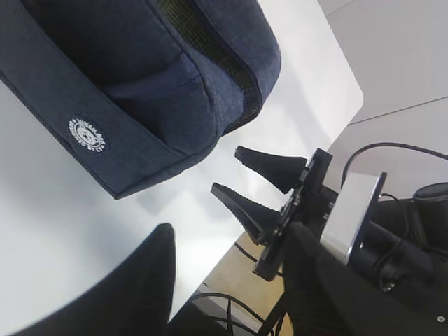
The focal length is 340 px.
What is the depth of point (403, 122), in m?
1.33
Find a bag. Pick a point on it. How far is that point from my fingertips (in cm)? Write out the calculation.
Where the fingertips would meet: at (231, 258), depth ≈ 12.0 cm
Bag: at (140, 91), depth ≈ 23.5 cm
Forward = object depth - fingertip depth = 23.5 - 12.0 = 11.5 cm
Right of the fingertips ≈ -6.0 cm
Down from the fingertips ≈ -8.0 cm
Distance = √(forward² + right² + down²) = √(11.5² + (-6.0)² + (-8.0)²) = 15.2 cm
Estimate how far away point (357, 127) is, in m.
1.46
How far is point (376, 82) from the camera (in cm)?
121.5
